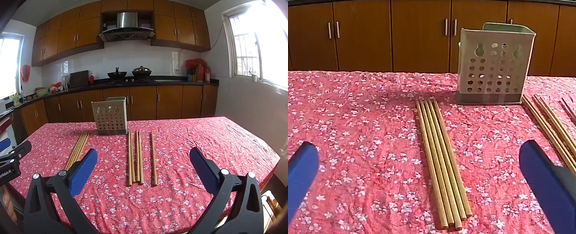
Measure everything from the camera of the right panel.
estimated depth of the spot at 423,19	56.7 inches.
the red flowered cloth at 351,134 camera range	14.4 inches.
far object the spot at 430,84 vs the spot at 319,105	The spot at 430,84.
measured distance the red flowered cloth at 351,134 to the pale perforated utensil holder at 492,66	10.5 inches.
